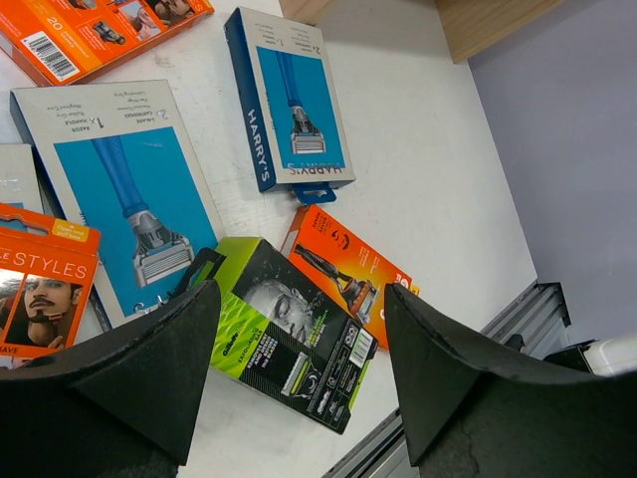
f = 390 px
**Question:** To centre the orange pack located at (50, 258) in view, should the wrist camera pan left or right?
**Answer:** left

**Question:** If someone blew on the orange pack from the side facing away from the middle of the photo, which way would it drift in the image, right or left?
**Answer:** right

